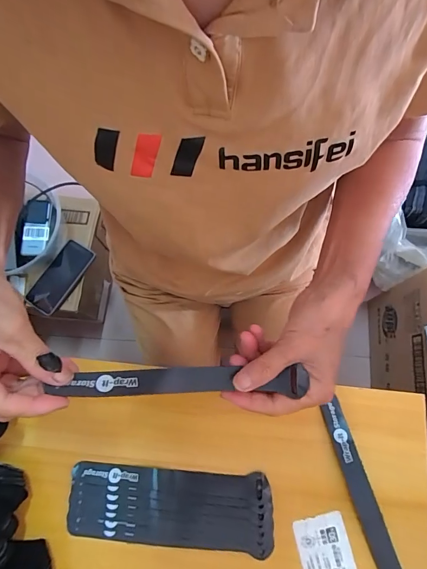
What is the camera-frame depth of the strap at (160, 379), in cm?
26.6
